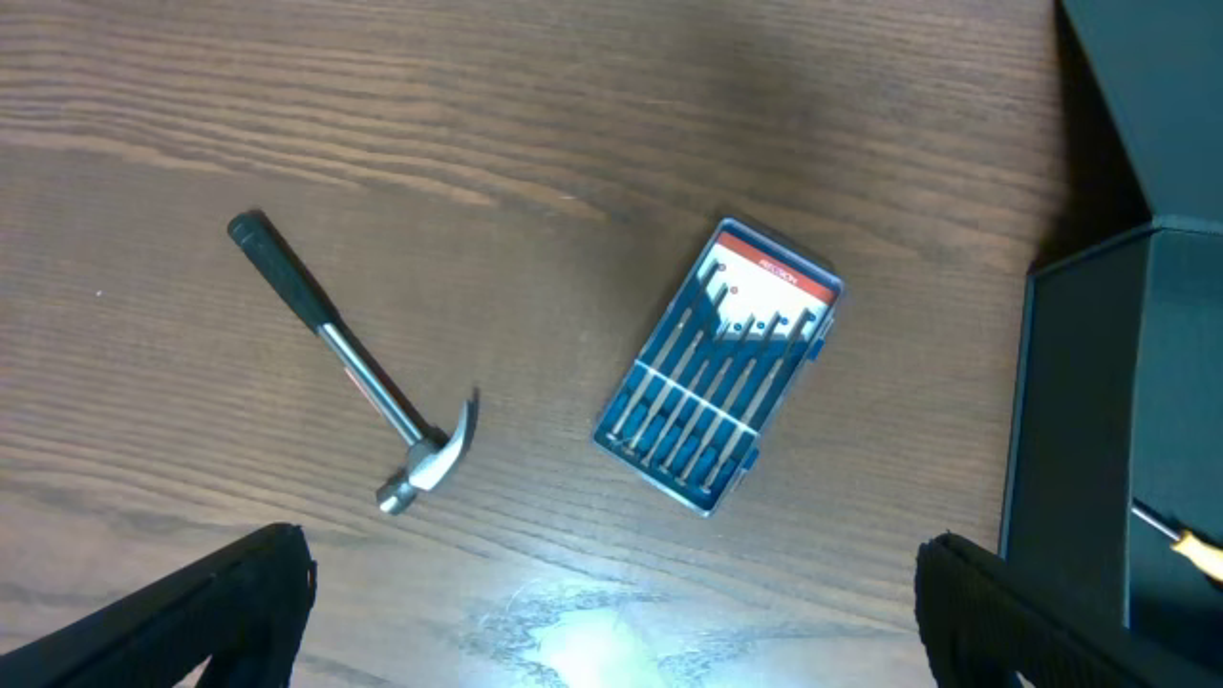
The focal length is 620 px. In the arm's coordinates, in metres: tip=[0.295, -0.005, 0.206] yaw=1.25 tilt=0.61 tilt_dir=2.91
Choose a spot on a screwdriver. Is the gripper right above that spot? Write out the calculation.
Screwdriver: at (1191, 547)
Going straight down, the gripper lands at: (638, 480)
Gap right in the image ≈ 0.245 m
Gap up in the image ≈ -0.025 m
Image right, in the arm's axes = (cos(yaw), sin(yaw)) = (cos(1.25), sin(1.25)) = (0.315, 0.949)
Image up, in the arm's axes = (-sin(yaw), cos(yaw)) = (-0.949, 0.315)
Move = gap right · image right + gap up · image up = 0.245 · (0.315, 0.949) + (-0.025) · (-0.949, 0.315) = (0.101, 0.225) m
Goal = tip + move = (0.295, -0.005) + (0.101, 0.225) = (0.396, 0.220) m
Distance to move = √(0.101² + 0.225²) = 0.247 m
Lined up (within 0.02 m)? 0.247 ≥ 0.02, so no
